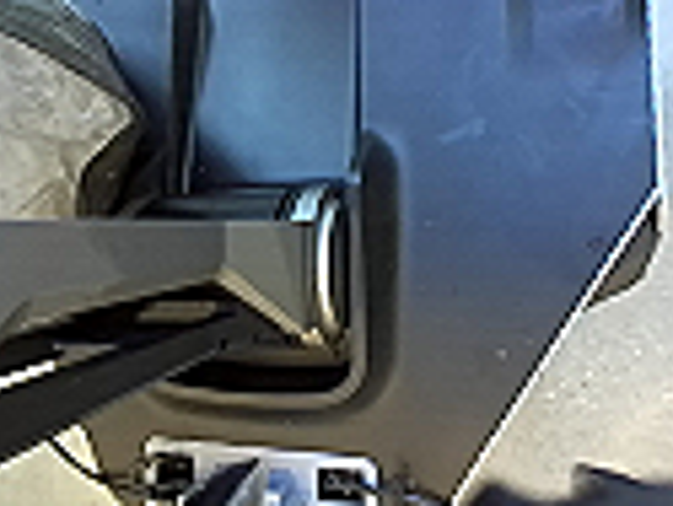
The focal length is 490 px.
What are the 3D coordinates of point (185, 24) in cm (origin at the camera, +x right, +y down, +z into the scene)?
(-14.0, -21.4, 45.8)

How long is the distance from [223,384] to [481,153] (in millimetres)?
287

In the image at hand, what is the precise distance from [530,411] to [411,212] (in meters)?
0.400

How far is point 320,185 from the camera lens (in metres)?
0.382

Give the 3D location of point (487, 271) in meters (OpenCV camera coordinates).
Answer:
(0.115, 0.014, 0.367)

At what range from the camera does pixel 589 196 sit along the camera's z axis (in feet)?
1.157

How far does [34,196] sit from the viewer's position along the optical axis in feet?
1.020

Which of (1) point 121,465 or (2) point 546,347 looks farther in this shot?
(1) point 121,465

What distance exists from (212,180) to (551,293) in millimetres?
303

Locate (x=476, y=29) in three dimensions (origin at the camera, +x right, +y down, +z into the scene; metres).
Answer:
(0.109, -0.174, 0.373)

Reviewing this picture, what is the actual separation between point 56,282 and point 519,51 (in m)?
0.348

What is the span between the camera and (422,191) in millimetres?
381

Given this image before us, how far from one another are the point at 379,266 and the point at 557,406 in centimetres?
39.4

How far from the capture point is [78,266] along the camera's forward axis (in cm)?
16.4

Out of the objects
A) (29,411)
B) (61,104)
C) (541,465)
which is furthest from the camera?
(541,465)

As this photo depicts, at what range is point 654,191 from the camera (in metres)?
0.338

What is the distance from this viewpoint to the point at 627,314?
58.6cm

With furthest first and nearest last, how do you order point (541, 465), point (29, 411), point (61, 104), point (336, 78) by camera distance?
point (541, 465) → point (336, 78) → point (61, 104) → point (29, 411)

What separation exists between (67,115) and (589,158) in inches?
14.33

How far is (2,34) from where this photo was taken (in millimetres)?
279

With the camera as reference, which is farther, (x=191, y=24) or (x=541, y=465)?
(x=541, y=465)

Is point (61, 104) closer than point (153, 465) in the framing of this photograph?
Yes

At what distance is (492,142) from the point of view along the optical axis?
37.1 cm
